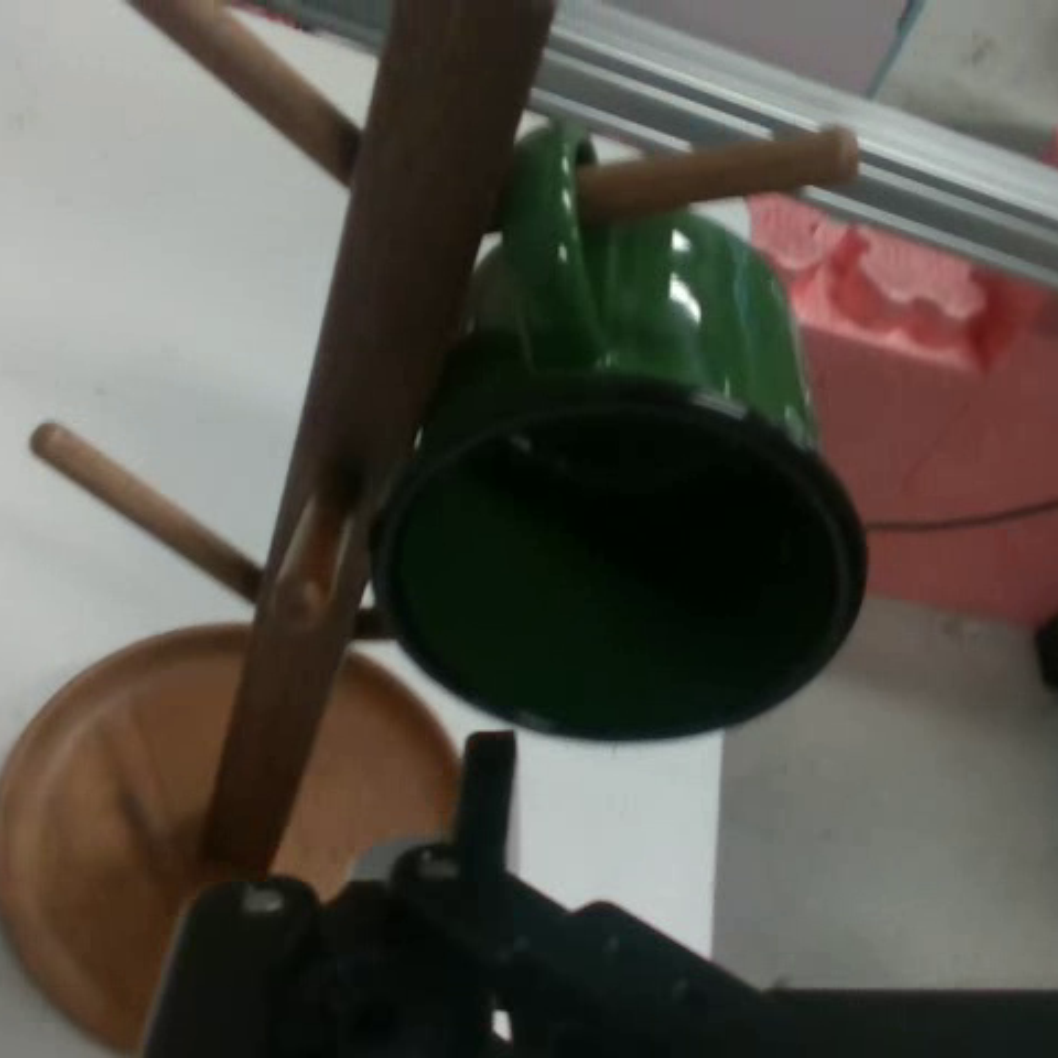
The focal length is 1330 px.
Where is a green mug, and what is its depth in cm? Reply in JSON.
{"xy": [620, 556], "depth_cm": 31.1}
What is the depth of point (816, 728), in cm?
139.1
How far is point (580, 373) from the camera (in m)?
0.22
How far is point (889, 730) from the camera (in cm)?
141.6
